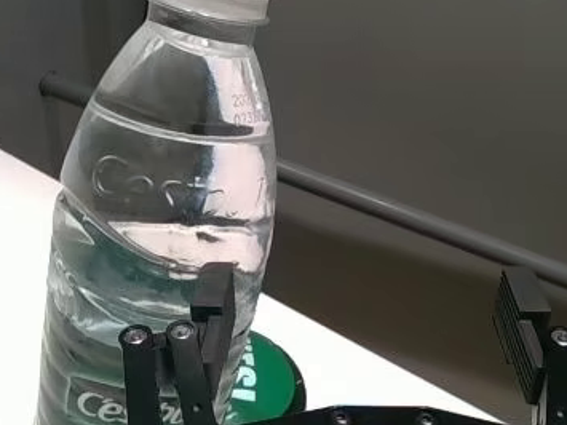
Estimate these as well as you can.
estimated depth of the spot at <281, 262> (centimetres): 96.6
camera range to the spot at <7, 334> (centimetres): 32.5
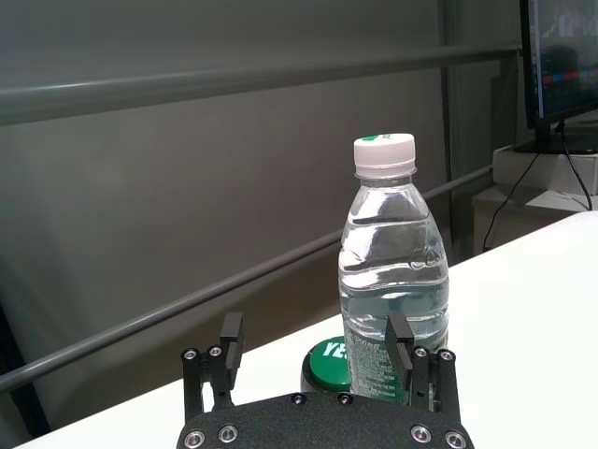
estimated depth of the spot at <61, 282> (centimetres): 67.7
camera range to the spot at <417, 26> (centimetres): 108.5
